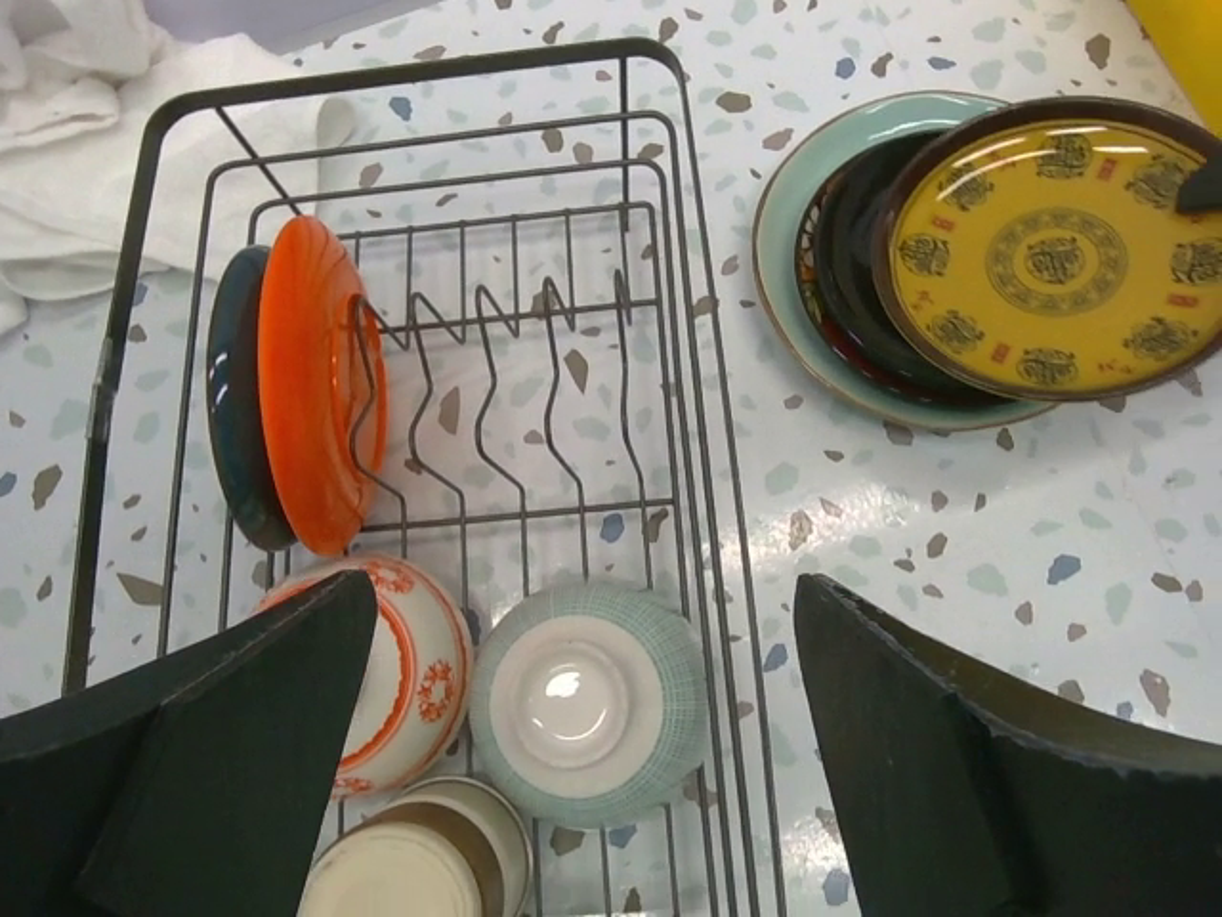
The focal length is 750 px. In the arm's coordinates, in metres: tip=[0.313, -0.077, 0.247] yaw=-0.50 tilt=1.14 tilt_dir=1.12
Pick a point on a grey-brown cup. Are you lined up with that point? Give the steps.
Grey-brown cup: pixel (411, 872)
Spot straight below the gripper: (640, 642)
Error right in the image ~ -0.077 m
Error up in the image ~ -0.080 m
Image right, in the arm's axes = (cos(yaw), sin(yaw)) = (cos(-0.50), sin(-0.50)) = (0.878, -0.479)
Image up, in the arm's axes = (-sin(yaw), cos(yaw)) = (0.479, 0.878)
Move = error right * image right + error up * image up = -0.077 * (0.878, -0.479) + (-0.080) * (0.479, 0.878) = (-0.106, -0.033) m
New position = tip + move = (0.313, -0.077) + (-0.106, -0.033) = (0.207, -0.110) m
Length of the move = sqrt((-0.106)**2 + (-0.033)**2) = 0.111 m
Lined up (within 0.02 m)? 0.111 >= 0.02, so no
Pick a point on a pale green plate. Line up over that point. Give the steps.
Pale green plate: pixel (783, 228)
Spot straight below the gripper: (640, 642)
Error right in the image ~ 0.075 m
Error up in the image ~ 0.219 m
Image right, in the arm's axes = (cos(yaw), sin(yaw)) = (cos(-0.50), sin(-0.50)) = (0.878, -0.479)
Image up, in the arm's axes = (-sin(yaw), cos(yaw)) = (0.479, 0.878)
Move = error right * image right + error up * image up = 0.075 * (0.878, -0.479) + 0.219 * (0.479, 0.878) = (0.171, 0.156) m
New position = tip + move = (0.313, -0.077) + (0.171, 0.156) = (0.484, 0.079) m
Length of the move = sqrt(0.171**2 + 0.156**2) = 0.231 m
Lined up to begin with (within 0.02 m)? 0.231 >= 0.02, so no
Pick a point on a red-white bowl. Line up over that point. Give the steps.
Red-white bowl: pixel (411, 669)
Spot straight below the gripper: (640, 642)
Error right in the image ~ -0.098 m
Error up in the image ~ -0.010 m
Image right, in the arm's axes = (cos(yaw), sin(yaw)) = (cos(-0.50), sin(-0.50)) = (0.878, -0.479)
Image up, in the arm's axes = (-sin(yaw), cos(yaw)) = (0.479, 0.878)
Move = error right * image right + error up * image up = -0.098 * (0.878, -0.479) + (-0.010) * (0.479, 0.878) = (-0.091, 0.038) m
New position = tip + move = (0.313, -0.077) + (-0.091, 0.038) = (0.222, -0.039) m
Length of the move = sqrt((-0.091)**2 + 0.038**2) = 0.099 m
Lined up to begin with (within 0.02 m)? 0.099 >= 0.02, so no
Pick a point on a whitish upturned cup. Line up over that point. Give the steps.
Whitish upturned cup: pixel (585, 696)
Spot straight below the gripper: (640, 642)
Error right in the image ~ -0.022 m
Error up in the image ~ -0.021 m
Image right, in the arm's axes = (cos(yaw), sin(yaw)) = (cos(-0.50), sin(-0.50)) = (0.878, -0.479)
Image up, in the arm's axes = (-sin(yaw), cos(yaw)) = (0.479, 0.878)
Move = error right * image right + error up * image up = -0.022 * (0.878, -0.479) + (-0.021) * (0.479, 0.878) = (-0.029, -0.008) m
New position = tip + move = (0.313, -0.077) + (-0.029, -0.008) = (0.284, -0.085) m
Length of the move = sqrt((-0.029)**2 + (-0.008)**2) = 0.030 m
Lined up to begin with (within 0.02 m)? 0.030 >= 0.02, so no
